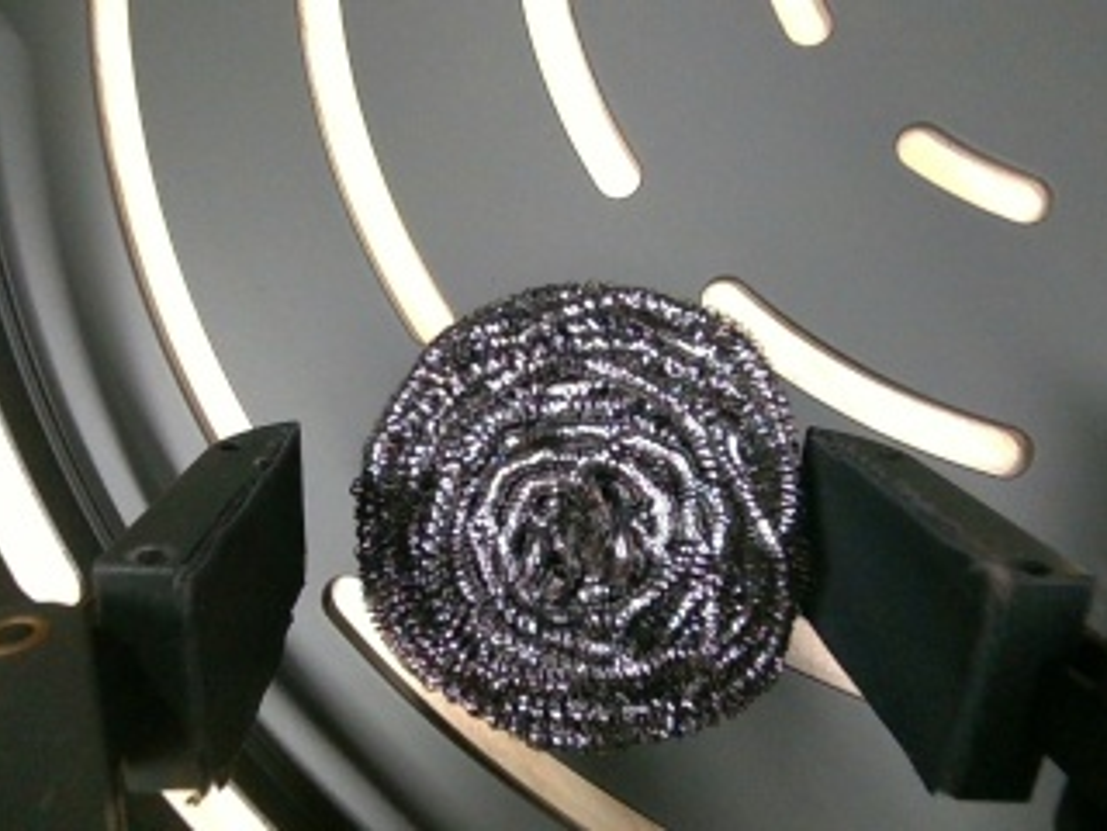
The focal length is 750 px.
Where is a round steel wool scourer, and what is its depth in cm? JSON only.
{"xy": [579, 486], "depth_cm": 8.3}
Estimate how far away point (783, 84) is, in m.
0.127
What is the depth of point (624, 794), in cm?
12.4
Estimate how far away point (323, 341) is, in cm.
13.3
